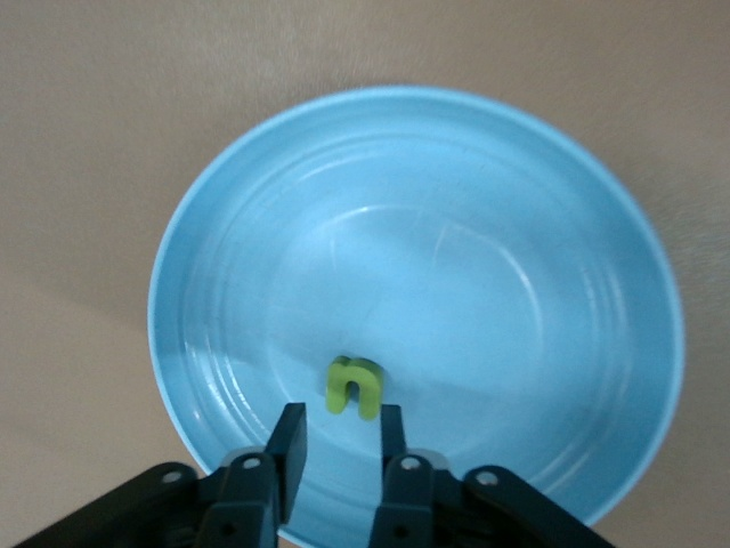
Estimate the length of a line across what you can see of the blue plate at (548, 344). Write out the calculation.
Physical size: about 19.4 cm
Opposite edges: (148, 340), (675, 287)
Size in pixels = sqrt((675 - 148)^2 + (340 - 287)^2) = 530 px
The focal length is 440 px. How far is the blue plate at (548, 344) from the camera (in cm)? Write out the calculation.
Distance from the camera = focal length * physical size / size in pixels = 440 * 19.4 / 530 = 16.1 cm
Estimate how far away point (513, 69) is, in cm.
15.6
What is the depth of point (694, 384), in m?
0.179
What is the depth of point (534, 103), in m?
0.158
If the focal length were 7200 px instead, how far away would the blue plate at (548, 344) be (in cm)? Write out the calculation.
Distance from the camera = focal length * physical size / size in pixels = 7200 * 19.4 / 530 = 263.5 cm
